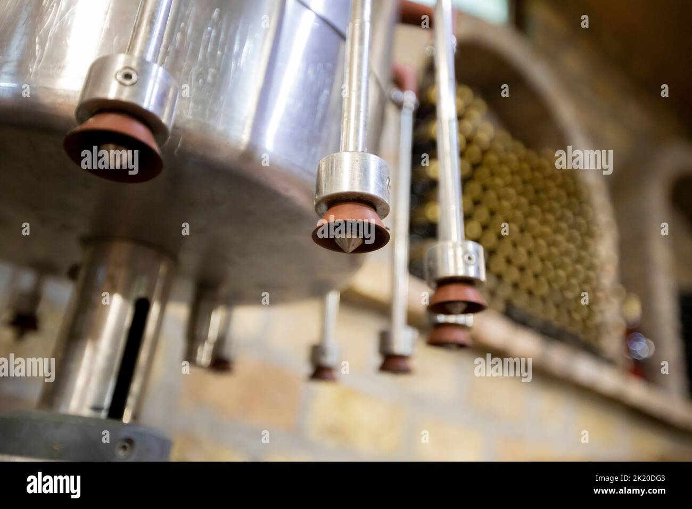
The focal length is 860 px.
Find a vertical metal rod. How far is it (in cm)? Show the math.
Pixel: (403, 221)
Edges: (396, 343), (407, 90)
Apparent span = √((407 - 396)² + (343 - 90)²) = 253 px
Physical span ≈ 20.1 cm
Depth = focal length × physical span / apparent span = 860 × 20.1 / 253 = 68.3 cm
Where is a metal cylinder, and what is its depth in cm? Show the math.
Pixel: (110, 331)
Edges: (83, 416), (136, 244)
Apparent span = √((136 - 83)² + (416 - 244)²) = 180 px
Physical span ≈ 11.9 cm
Depth = focal length × physical span / apparent span = 860 × 11.9 / 180 = 56.9 cm
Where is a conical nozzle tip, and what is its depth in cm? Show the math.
Pixel: (351, 229)
Edges: (313, 230), (388, 232)
Apparent span = √((388 - 313)² + (232 - 230)²) = 75 px
Physical span ≈ 3.7 cm
Depth = focal length × physical span / apparent span = 860 × 3.7 / 75 = 42.4 cm
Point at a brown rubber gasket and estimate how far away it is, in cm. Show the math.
Pixel: (116, 136)
Edges: (69, 131), (162, 160)
Apparent span = √((162 - 69)² + (160 - 131)²) = 97 px
Physical span ≈ 4.6 cm
Depth = focal length × physical span / apparent span = 860 × 4.6 / 97 = 40.8 cm
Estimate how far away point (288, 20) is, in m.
0.506
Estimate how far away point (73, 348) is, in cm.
56.1
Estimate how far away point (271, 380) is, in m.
0.997
